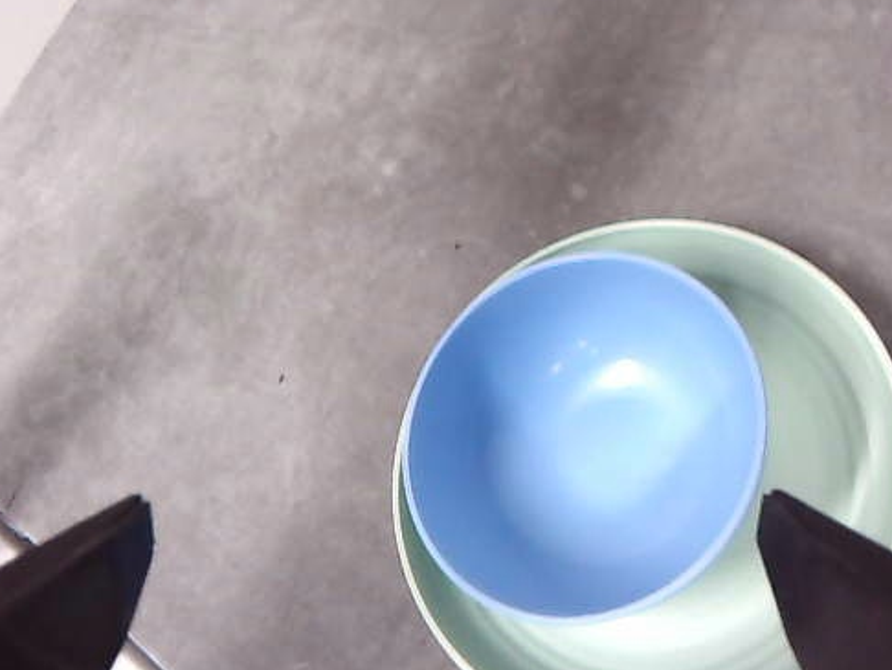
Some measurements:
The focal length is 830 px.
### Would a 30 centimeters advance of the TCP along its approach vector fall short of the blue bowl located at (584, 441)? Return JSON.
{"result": false}

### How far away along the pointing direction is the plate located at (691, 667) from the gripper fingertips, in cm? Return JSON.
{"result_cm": 12.7}

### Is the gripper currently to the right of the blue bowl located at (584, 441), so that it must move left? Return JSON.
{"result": false}

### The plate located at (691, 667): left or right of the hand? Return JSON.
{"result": "right"}

